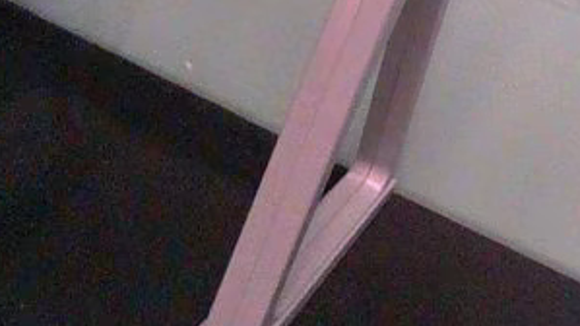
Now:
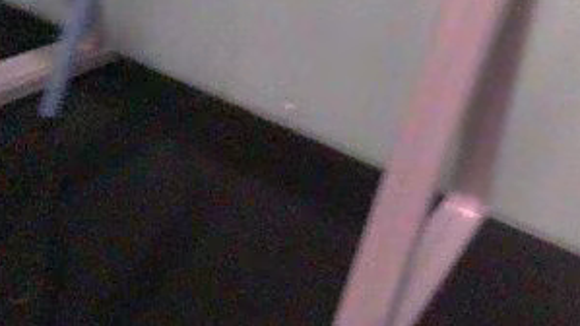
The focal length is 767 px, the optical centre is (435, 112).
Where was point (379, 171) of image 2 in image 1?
[276, 135]
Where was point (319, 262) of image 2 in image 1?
[206, 230]
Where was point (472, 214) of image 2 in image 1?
[376, 186]
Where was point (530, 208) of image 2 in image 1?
[437, 186]
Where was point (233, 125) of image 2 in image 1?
[121, 81]
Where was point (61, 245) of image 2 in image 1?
out of view
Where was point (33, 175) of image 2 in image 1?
out of view
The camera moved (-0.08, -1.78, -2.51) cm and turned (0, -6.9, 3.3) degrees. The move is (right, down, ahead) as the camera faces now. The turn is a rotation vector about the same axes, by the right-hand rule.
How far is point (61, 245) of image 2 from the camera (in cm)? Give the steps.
Match in image 1: out of view, so can't triangulate
Depth ≈ 36.2 cm
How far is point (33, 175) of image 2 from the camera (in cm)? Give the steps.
Match in image 1: out of view, so can't triangulate
Depth ≈ 40.1 cm
